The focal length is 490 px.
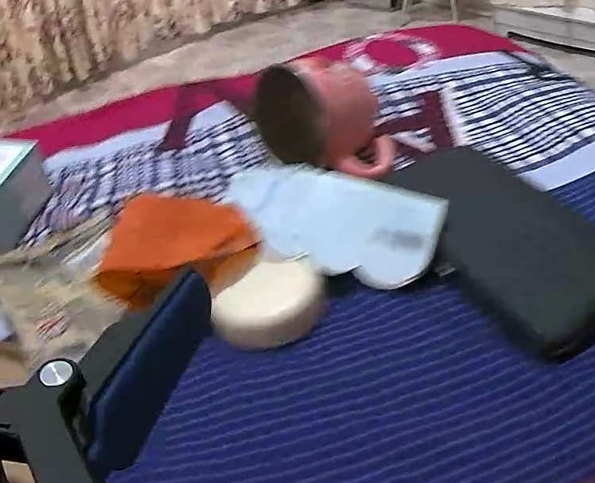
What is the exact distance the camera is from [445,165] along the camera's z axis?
0.288m

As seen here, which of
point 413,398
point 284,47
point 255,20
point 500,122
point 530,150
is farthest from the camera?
point 255,20

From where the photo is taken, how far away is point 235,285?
246 millimetres

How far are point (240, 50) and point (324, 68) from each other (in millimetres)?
2122

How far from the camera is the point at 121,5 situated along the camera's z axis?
2.100m

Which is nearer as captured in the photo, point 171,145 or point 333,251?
point 333,251

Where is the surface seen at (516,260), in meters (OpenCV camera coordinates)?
(0.106, 0.012, 0.223)

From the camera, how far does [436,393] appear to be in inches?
7.74

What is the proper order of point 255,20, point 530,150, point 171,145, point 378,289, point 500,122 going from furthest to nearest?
point 255,20 → point 171,145 → point 500,122 → point 530,150 → point 378,289

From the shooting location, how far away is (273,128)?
1.098ft

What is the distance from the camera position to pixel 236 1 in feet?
8.125

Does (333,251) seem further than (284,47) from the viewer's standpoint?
No

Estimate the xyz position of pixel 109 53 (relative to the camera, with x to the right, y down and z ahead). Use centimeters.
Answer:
(-97.6, -86.5, 218.2)

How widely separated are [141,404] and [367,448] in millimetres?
124

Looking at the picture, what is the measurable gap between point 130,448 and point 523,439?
0.152 m

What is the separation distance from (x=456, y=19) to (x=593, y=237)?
2.239 metres

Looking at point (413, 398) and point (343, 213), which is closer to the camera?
point (413, 398)

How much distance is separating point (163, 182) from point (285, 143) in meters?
0.094

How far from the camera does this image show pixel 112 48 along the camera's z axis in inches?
85.87

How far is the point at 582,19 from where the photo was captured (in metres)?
1.548

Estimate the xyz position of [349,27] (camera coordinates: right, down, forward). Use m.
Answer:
(0.245, -1.093, 2.325)

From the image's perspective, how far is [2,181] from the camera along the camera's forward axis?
11.79 inches

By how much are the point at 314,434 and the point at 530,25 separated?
6.884ft
